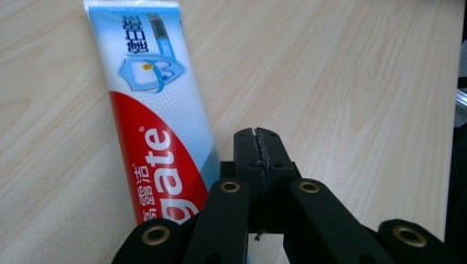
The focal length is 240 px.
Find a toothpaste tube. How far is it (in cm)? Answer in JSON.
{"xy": [171, 160], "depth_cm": 10.4}
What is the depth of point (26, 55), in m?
0.14
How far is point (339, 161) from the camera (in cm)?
14.7
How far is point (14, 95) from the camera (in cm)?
12.5
